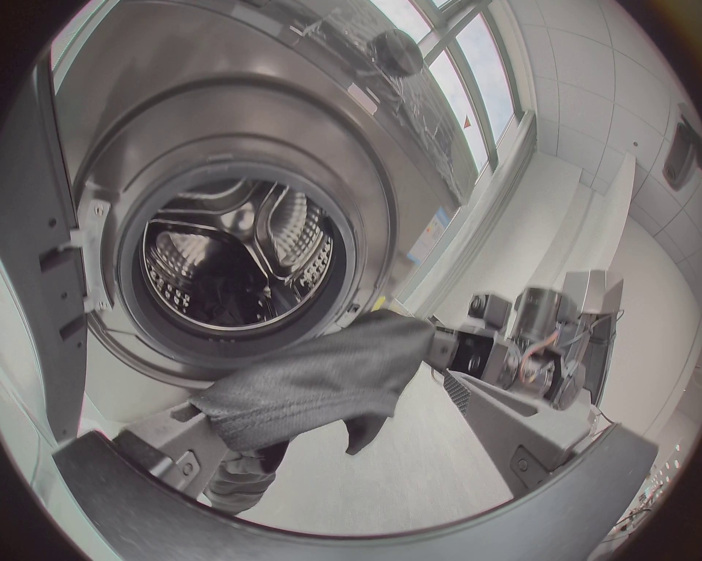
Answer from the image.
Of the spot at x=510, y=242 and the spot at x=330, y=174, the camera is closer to the spot at x=330, y=174.
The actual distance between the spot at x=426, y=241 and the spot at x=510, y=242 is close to 93.6 in.
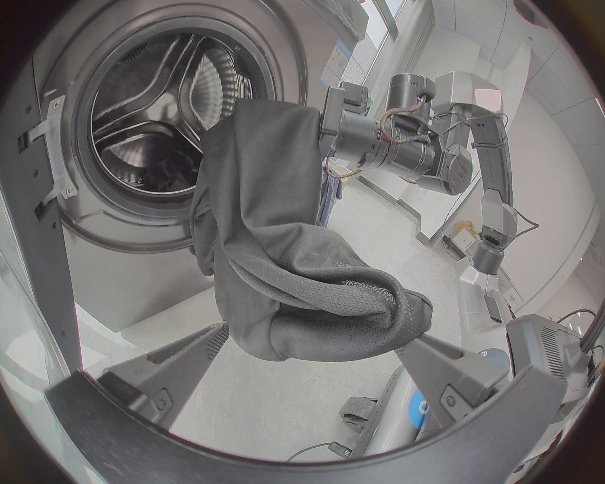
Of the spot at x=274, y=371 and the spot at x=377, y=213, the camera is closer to the spot at x=274, y=371.
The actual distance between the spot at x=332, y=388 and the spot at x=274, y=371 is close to 7.3 in.
